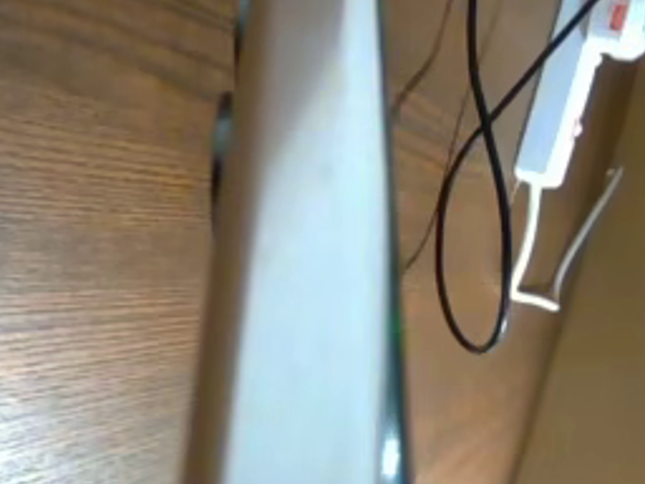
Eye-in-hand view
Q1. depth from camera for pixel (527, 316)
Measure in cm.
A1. 77.6

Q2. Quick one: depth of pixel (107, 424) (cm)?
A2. 25.9

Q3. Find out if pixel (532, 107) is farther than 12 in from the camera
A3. Yep

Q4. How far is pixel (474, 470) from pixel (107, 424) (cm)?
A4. 56.7

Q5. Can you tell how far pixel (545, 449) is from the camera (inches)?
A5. 38.3

